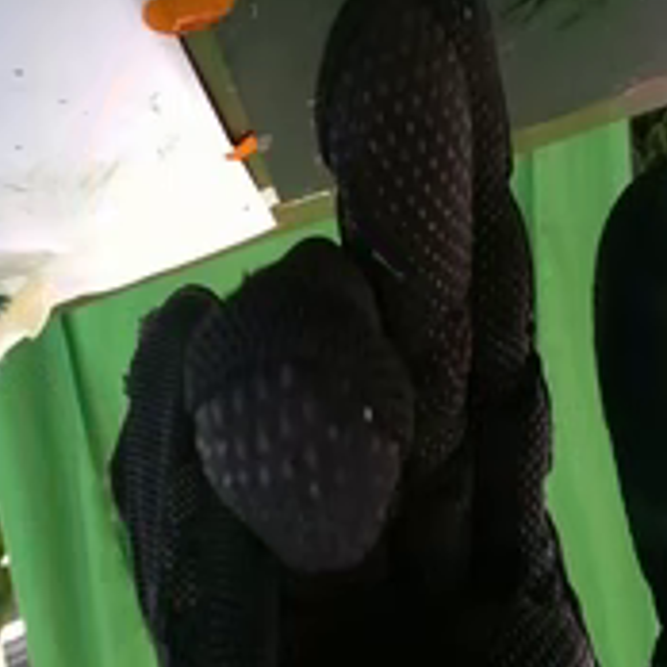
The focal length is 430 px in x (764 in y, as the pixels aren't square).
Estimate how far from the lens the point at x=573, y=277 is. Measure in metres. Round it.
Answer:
1.3
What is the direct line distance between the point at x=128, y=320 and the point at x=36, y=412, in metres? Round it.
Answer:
0.3
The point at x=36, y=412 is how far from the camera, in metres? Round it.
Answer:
1.2
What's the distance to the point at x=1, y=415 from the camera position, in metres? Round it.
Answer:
1.2
